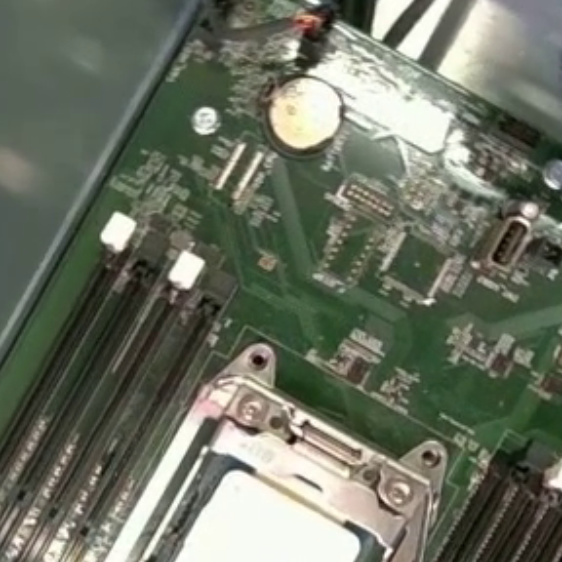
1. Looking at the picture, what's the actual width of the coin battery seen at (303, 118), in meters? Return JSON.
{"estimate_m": 0.021}
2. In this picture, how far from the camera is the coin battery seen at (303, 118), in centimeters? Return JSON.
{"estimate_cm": 21.4}
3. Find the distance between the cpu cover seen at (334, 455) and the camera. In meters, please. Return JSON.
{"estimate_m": 0.214}
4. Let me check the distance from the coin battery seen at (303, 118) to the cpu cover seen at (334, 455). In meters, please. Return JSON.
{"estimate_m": 0.094}
